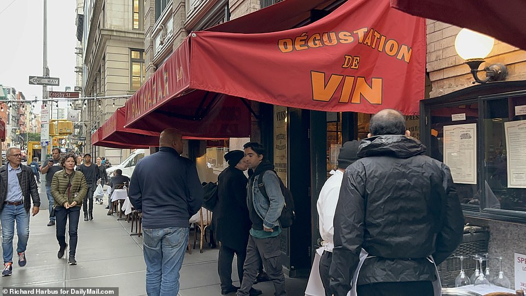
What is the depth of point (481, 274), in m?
3.146
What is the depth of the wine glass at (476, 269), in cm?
322.1
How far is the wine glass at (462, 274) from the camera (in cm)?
322.3
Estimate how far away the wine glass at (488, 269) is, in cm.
325.0
